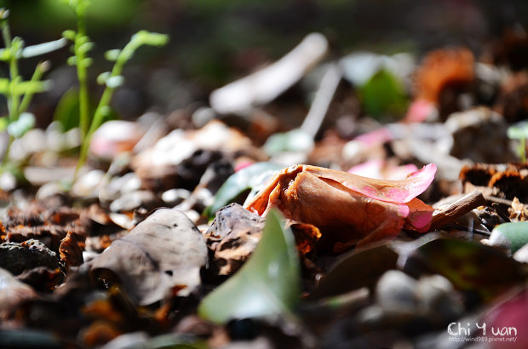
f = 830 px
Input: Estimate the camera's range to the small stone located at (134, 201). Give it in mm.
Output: 271
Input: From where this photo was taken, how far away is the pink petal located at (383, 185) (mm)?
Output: 207
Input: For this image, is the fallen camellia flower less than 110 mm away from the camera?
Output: no
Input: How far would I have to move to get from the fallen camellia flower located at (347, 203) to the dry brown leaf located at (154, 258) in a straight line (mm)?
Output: 48
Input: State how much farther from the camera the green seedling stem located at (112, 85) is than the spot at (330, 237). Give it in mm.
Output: 65
